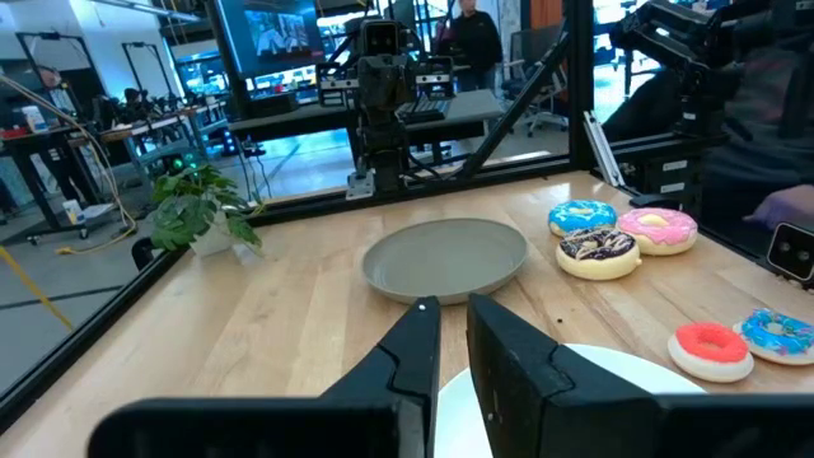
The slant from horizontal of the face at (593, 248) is 1°.
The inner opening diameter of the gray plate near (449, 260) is 0.18 m.
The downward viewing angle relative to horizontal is 23°.
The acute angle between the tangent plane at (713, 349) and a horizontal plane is 2°.
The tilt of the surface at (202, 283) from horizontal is 0°.
